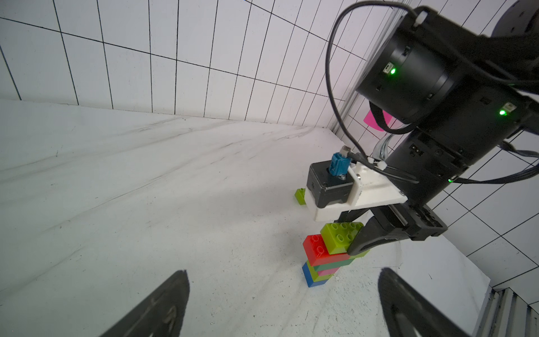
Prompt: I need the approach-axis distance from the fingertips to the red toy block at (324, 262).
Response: 11.3 cm

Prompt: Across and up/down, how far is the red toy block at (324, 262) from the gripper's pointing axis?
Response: right 6.1 cm / down 13.2 cm

